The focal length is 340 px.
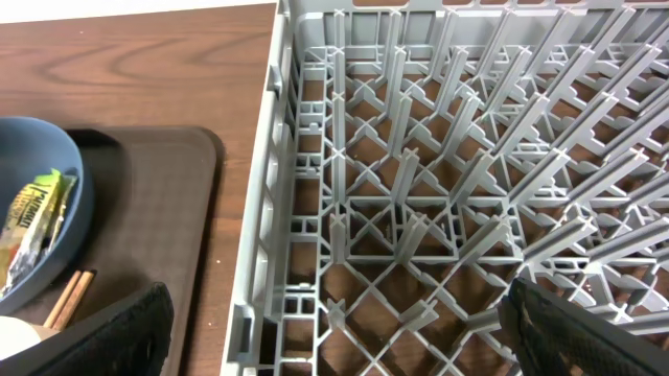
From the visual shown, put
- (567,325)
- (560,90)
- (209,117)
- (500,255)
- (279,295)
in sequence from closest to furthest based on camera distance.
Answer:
(567,325) < (279,295) < (500,255) < (560,90) < (209,117)

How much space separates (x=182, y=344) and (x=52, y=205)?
0.177 m

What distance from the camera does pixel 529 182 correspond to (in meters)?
0.273

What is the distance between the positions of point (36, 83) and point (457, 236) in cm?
51.3

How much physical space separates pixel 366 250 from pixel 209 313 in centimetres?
14.1

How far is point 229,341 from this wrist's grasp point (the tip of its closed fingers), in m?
0.109

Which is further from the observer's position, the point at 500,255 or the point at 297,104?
the point at 297,104

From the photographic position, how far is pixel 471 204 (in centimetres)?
30.6

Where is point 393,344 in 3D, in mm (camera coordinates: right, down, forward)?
(49, 124, 265)

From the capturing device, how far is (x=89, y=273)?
0.291 meters

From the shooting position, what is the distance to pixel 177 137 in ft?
1.176

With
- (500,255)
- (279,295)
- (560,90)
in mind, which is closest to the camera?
(279,295)

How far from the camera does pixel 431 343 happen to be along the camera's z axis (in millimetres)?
263

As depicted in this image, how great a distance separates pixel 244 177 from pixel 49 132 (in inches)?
7.38

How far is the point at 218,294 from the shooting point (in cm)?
28.6

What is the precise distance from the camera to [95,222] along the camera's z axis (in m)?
0.319

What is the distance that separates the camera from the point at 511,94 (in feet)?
1.195

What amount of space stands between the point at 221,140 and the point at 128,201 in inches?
4.25

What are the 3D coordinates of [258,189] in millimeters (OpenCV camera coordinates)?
(-47, 2, 220)

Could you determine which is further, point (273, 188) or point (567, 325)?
point (273, 188)

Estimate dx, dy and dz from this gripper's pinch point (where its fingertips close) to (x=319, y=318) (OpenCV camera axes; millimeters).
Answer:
(-9, 68, 171)

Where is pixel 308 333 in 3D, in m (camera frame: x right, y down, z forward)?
(-0.018, 0.116, 0.267)

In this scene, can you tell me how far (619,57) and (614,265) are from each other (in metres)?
0.257

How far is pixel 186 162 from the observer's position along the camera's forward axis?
0.349 metres

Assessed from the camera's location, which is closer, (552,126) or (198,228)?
(198,228)

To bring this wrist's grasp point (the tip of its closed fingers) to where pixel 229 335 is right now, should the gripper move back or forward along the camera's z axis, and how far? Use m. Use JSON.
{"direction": "forward", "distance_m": 0.083}

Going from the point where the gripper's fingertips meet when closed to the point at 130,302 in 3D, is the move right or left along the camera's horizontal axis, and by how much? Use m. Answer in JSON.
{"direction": "left", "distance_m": 0.047}
